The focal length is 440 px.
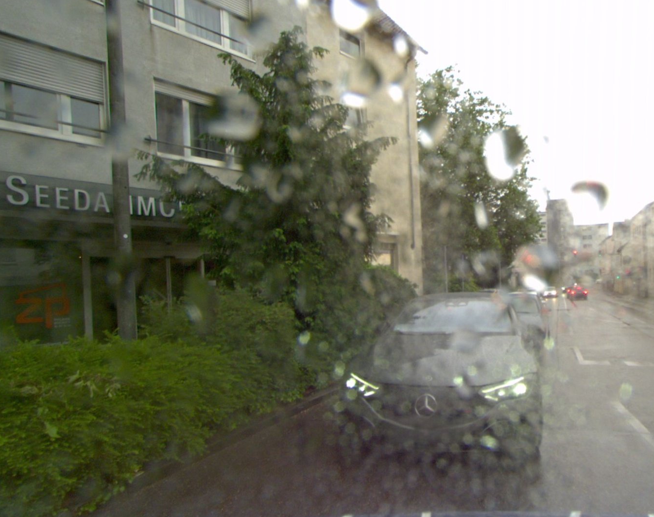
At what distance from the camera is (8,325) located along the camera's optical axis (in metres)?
10.8

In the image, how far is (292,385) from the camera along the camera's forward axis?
611 cm

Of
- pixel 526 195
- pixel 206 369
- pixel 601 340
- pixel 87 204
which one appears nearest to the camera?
pixel 206 369

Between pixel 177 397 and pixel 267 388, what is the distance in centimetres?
130

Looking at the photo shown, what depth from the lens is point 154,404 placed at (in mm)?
4162

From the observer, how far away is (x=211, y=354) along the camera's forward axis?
5466mm

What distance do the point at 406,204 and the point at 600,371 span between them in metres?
11.4

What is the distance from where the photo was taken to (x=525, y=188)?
3128cm

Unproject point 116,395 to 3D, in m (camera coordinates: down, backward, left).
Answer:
(1.16, -4.11, 1.66)

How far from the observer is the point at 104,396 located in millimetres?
3995

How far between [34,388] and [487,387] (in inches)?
141

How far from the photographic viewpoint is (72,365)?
4.53 metres

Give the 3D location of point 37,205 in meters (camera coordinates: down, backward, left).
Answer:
(-0.79, -8.53, 4.47)

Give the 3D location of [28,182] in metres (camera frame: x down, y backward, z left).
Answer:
(-1.18, -8.73, 4.68)

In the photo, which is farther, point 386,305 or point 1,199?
point 386,305

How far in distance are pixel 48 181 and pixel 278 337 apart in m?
5.47

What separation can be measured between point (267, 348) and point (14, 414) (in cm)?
262

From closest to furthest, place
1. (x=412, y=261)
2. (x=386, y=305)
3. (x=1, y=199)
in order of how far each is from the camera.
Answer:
(x=1, y=199) → (x=386, y=305) → (x=412, y=261)

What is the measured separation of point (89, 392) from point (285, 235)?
348 centimetres

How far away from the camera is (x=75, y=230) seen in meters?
9.14

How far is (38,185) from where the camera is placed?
8.73m

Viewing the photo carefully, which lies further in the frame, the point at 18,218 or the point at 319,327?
the point at 18,218

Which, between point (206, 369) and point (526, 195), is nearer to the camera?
point (206, 369)
